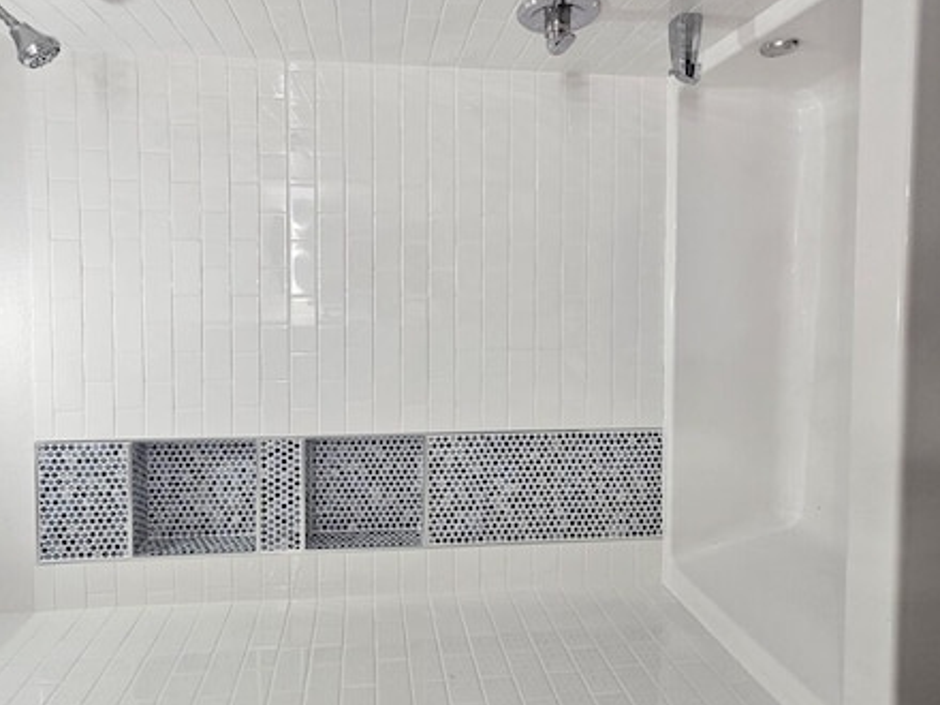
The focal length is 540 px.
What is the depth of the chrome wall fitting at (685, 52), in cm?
115.7
